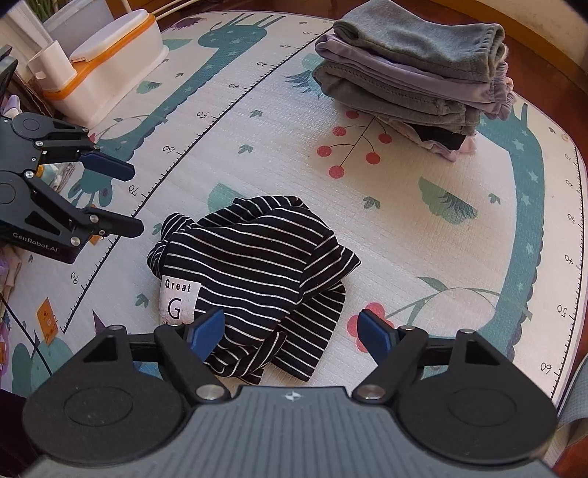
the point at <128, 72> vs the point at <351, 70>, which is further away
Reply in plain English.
My answer is the point at <128, 72>.
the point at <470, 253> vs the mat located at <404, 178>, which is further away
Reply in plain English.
My answer is the mat located at <404, 178>.
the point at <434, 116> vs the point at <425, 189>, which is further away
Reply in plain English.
My answer is the point at <425, 189>.
